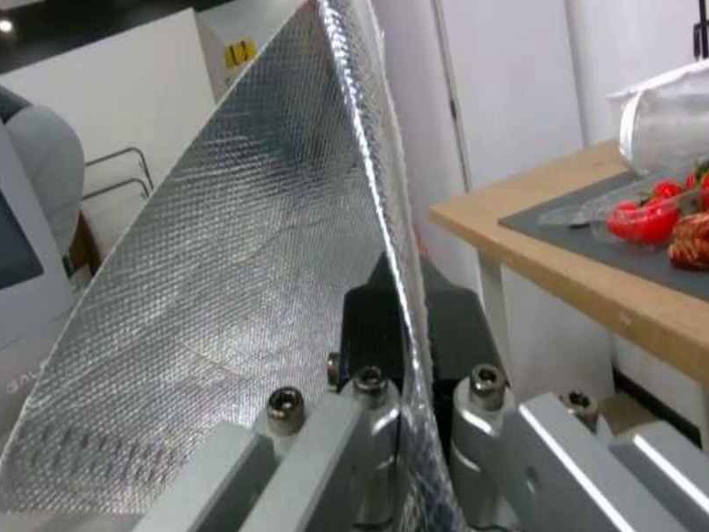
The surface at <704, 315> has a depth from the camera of 25.5cm.
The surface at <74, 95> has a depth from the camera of 316.1cm.
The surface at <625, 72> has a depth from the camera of 115.2cm.
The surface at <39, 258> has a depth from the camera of 30.8cm.
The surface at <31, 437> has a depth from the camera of 15.3cm.
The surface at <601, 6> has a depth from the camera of 118.0cm.
